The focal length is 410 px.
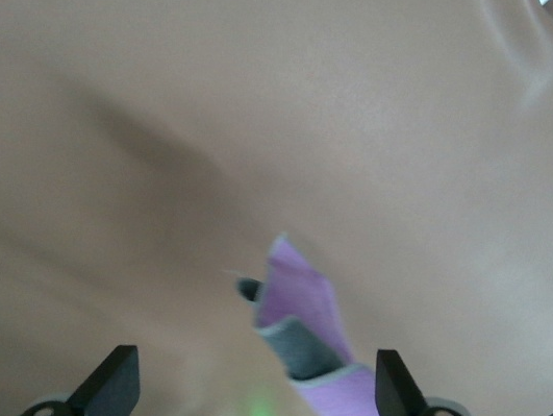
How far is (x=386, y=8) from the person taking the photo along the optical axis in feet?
1.709

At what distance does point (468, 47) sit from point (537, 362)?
0.882m

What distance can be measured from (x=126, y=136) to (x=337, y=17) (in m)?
0.312

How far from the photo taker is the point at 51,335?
66.3 cm

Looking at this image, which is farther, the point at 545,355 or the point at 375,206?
the point at 545,355

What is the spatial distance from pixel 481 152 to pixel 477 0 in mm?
233

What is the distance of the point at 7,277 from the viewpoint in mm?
597

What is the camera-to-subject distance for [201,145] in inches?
22.00

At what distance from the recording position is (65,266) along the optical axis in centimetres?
60.7

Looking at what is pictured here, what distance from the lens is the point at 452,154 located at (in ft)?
2.133

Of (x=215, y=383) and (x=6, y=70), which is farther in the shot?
(x=215, y=383)

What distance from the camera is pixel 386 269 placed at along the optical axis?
2.444 feet

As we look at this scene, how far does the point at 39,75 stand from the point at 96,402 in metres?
0.472

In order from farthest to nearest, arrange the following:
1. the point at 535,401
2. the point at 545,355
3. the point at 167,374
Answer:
the point at 535,401
the point at 545,355
the point at 167,374

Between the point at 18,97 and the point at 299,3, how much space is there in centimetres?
35.6

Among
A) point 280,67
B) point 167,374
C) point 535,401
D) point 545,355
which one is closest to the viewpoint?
point 280,67

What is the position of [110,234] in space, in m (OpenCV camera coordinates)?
(-0.244, 0.039, 0.596)

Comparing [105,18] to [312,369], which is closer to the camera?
[312,369]

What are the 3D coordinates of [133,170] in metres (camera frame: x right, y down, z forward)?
(-0.195, -0.051, 0.557)

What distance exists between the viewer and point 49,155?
525 millimetres

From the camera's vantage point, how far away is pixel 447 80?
0.586 m

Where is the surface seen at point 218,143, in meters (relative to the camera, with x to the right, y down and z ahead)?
(-0.080, -0.089, 0.563)

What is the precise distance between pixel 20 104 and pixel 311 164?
38.4 cm
